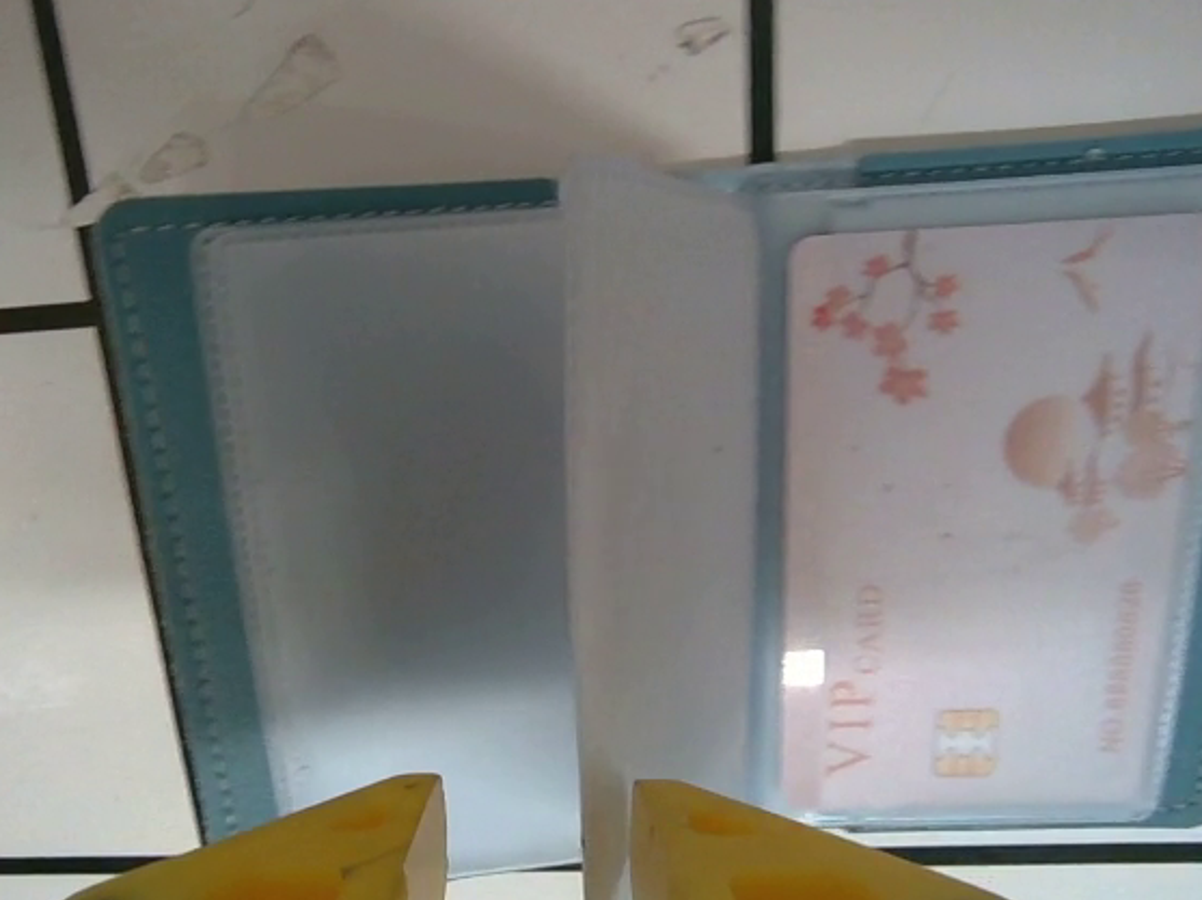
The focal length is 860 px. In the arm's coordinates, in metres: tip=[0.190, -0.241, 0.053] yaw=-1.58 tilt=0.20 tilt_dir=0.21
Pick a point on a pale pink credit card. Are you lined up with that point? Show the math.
Pale pink credit card: at (982, 527)
Spot straight below the gripper: (547, 643)
Gap right in the picture ≈ 0.063 m
Gap up in the picture ≈ 0.024 m
Picture right, in the arm's axes = (cos(yaw), sin(yaw)) = (cos(-1.58), sin(-1.58)) = (-0.009, -1.000)
Picture up, in the arm's axes = (-sin(yaw), cos(yaw)) = (1.000, -0.009)
Move = gap right × picture right + gap up × picture up = 0.063 × (-0.009, -1.000) + 0.024 × (1.000, -0.009) = (0.023, -0.063) m
Target = tip + move = (0.190, -0.241) + (0.023, -0.063) = (0.213, -0.304) m
Length of the move = √(0.023² + (-0.063)²) = 0.067 m
Lined up (within 0.02 m)? 0.067 ≥ 0.02, so no
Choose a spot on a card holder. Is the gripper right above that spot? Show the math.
Card holder: at (162, 527)
Spot straight below the gripper: (547, 643)
Gap right in the picture ≈ -0.063 m
Gap up in the picture ≈ 0.018 m
Picture right, in the arm's axes = (cos(yaw), sin(yaw)) = (cos(-1.58), sin(-1.58)) = (-0.009, -1.000)
Picture up, in the arm's axes = (-sin(yaw), cos(yaw)) = (1.000, -0.009)
Move = gap right × picture right + gap up × picture up = -0.063 × (-0.009, -1.000) + 0.018 × (1.000, -0.009) = (0.019, 0.063) m
Target = tip + move = (0.190, -0.241) + (0.019, 0.063) = (0.209, -0.178) m
Length of the move = √(0.019² + 0.063²) = 0.066 m
Lined up (within 0.02 m)? 0.066 ≥ 0.02, so no
